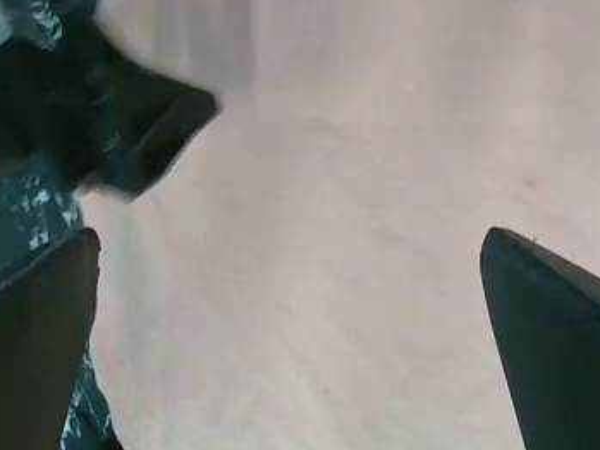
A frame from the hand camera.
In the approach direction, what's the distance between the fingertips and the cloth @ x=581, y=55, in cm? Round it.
About 15 cm.
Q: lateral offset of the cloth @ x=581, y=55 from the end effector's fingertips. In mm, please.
Estimate: 131 mm right.
